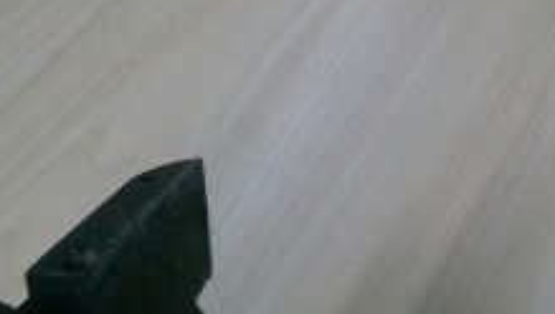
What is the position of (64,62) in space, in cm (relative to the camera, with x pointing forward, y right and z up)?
(19.0, -6.7, 3.1)

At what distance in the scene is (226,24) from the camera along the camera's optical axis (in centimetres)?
18.7

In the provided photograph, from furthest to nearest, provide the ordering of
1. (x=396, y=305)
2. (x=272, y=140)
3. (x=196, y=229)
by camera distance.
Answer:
(x=272, y=140) > (x=396, y=305) > (x=196, y=229)

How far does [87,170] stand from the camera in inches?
6.79

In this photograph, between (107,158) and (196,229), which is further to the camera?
(107,158)

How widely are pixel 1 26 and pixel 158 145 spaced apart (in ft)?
0.244

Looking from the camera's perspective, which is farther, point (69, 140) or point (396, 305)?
point (69, 140)

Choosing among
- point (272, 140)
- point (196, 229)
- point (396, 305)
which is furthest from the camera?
point (272, 140)

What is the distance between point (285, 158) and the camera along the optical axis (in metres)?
0.164

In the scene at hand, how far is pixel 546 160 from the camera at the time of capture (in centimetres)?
15.0

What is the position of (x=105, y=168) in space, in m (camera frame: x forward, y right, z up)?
(0.172, -0.049, -0.003)

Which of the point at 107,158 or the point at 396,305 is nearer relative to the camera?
the point at 396,305

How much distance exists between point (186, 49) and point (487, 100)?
0.321 feet

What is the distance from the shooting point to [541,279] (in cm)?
13.7

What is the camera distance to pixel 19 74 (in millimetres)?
191

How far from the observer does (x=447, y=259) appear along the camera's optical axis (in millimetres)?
144

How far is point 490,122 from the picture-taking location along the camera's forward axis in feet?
0.518

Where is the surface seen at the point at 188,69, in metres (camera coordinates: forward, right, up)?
(0.182, -0.027, 0.028)

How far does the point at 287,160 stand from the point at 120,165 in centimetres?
4.9

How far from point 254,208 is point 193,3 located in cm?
7.8

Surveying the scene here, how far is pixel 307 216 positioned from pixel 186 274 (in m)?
0.071

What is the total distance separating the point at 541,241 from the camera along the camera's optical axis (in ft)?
0.464

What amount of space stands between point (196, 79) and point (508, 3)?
0.106m
